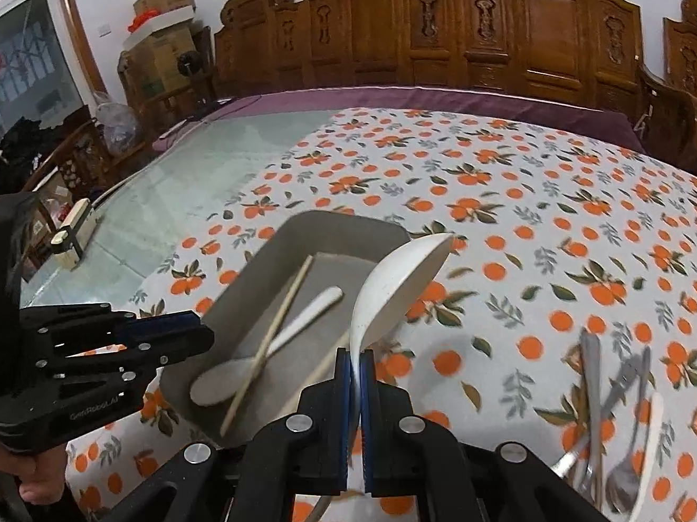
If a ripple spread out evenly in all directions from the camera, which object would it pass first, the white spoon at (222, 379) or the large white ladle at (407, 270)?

The large white ladle

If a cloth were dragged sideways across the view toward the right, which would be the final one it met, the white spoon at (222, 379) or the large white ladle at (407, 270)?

The large white ladle

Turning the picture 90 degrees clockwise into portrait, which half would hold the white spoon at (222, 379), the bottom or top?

Top

